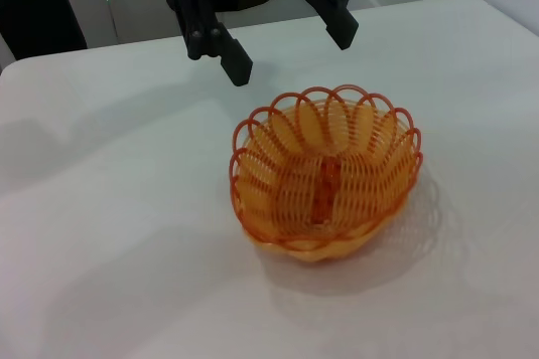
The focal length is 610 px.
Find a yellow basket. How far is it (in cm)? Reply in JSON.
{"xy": [375, 207], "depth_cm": 45.1}
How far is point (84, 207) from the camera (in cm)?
48.6
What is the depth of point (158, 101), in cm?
62.9
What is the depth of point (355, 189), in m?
0.480
